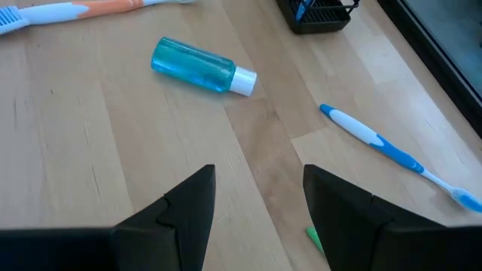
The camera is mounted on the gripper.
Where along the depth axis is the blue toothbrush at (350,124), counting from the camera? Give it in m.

0.24 meters

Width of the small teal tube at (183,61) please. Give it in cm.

3 centimeters

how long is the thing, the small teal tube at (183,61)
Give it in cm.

9 centimeters

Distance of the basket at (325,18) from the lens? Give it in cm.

28 centimeters

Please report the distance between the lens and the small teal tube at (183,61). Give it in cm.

21 centimeters

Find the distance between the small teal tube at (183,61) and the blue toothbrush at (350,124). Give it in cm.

17 centimeters

